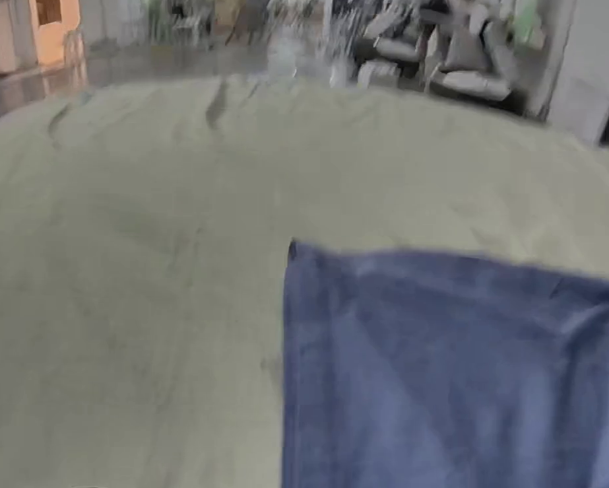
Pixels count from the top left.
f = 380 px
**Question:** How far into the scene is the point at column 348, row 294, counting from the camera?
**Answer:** 0.26 m

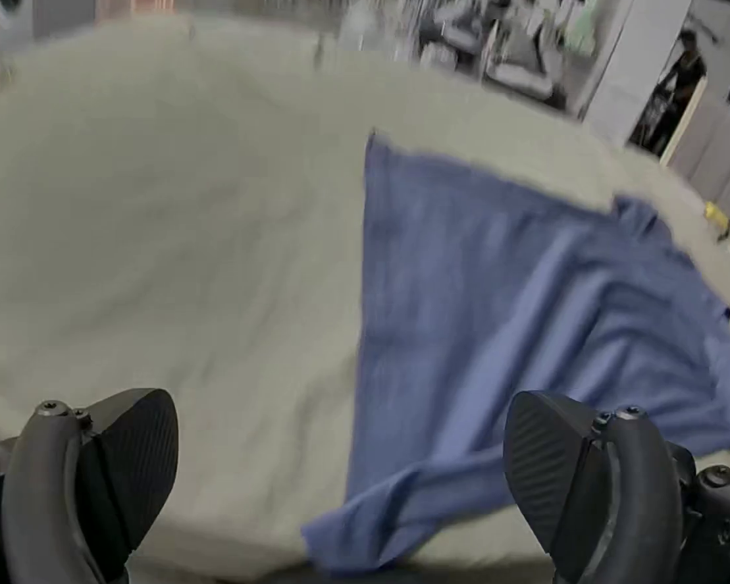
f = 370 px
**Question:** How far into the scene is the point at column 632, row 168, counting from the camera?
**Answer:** 0.88 m

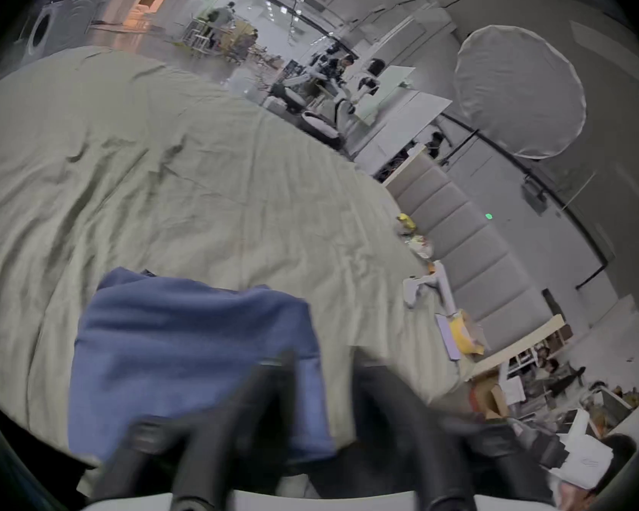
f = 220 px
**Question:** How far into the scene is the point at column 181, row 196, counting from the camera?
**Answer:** 0.27 m

